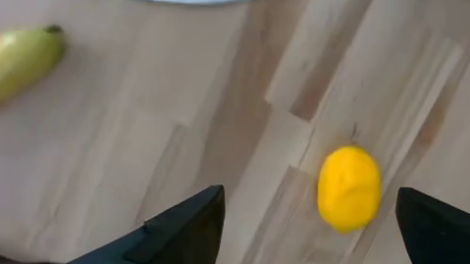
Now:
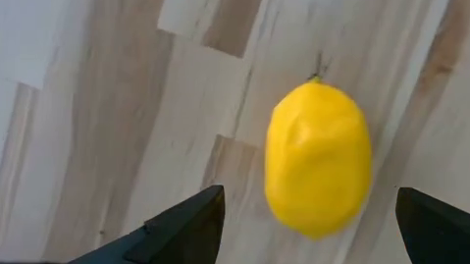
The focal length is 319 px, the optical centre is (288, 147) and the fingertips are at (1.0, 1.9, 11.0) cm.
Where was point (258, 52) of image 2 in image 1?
[320, 119]
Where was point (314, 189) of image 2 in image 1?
[350, 207]
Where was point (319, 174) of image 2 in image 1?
[352, 198]
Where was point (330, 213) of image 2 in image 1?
[356, 220]
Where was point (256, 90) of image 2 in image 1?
[316, 142]
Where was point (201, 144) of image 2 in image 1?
[279, 170]
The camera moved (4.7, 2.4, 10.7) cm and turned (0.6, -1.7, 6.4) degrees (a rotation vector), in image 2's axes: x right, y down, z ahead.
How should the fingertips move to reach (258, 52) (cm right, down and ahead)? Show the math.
In image 1: (320, 119)
Lens distortion: small
Without the rotation = (320, 119) rotated by (-0.6, 1.7, -6.4) degrees = (326, 118)
Parallax in x = 326 − 258 = 68 px
Pixels from centre = 326 − 288 = 38 px
Depth = (focal length × move right − pixels from centre × move ahead) ÷ parallax = (319 × 4.7 − 38 × 10.7) ÷ 68 = (1499.3 − 406.6) ÷ 68 = 1092.7 ÷ 68 = 16.1 cm
Right of the camera = (x − centre x) × depth ÷ focal length = (258 − 288) × 16.1 ÷ 319 = -1.5 cm
Down from the camera = (y − centre y) × depth ÷ focal length = (52 − 147) × 16.1 ÷ 319 = -4.8 cm
Offset = (right, down, depth) − fingertips = (-1.5, -4.8, 16.1) − (1.0, 1.9, 11.0) = (-2.5, -6.7, 5.1) cm
Between the fingers? no
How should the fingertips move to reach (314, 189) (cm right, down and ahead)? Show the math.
In image 1: (350, 207)
Lens distortion: small
Without the rotation = (350, 207) rotated by (-0.6, 1.7, -6.4) degrees = (367, 203)
Parallax in x = 367 − 314 = 53 px
Pixels from centre = 367 − 288 = 79 px
Depth = (focal length × move right − pixels from centre × move ahead) ÷ parallax = (319 × 4.7 − 79 × 10.7) ÷ 53 = (1499.3 − 845.3) ÷ 53 = 654 ÷ 53 = 12.3 cm
Right of the camera = (x − centre x) × depth ÷ focal length = (314 − 288) × 12.3 ÷ 319 = 1.0 cm
Down from the camera = (y − centre y) × depth ÷ focal length = (189 − 147) × 12.3 ÷ 319 = 1.6 cm
Offset = (right, down, depth) − fingertips = (1.0, 1.6, 12.3) − (1.0, 1.9, 11.0) = (0.0, -0.3, 1.3) cm
Between the fingers? maybe
